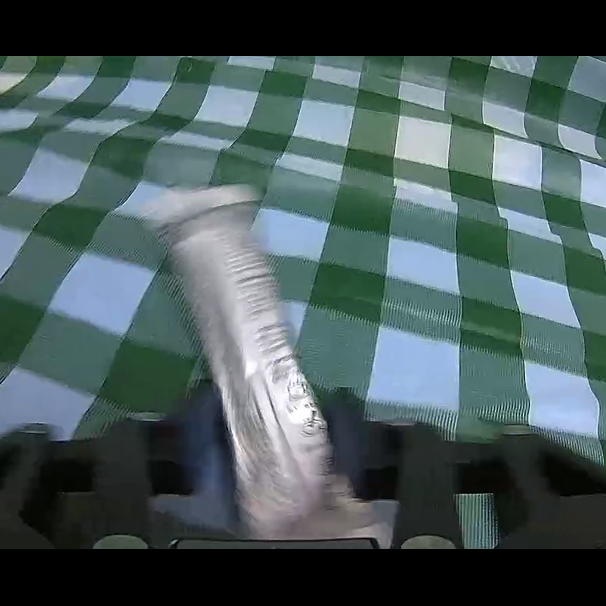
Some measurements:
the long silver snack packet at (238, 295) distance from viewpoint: 5 in
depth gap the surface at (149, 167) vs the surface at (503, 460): 6 in
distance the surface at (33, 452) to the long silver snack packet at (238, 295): 3 in
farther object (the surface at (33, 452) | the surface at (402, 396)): The surface at (402, 396)
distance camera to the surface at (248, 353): 5 in
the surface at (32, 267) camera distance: 7 in
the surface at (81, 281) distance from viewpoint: 7 in
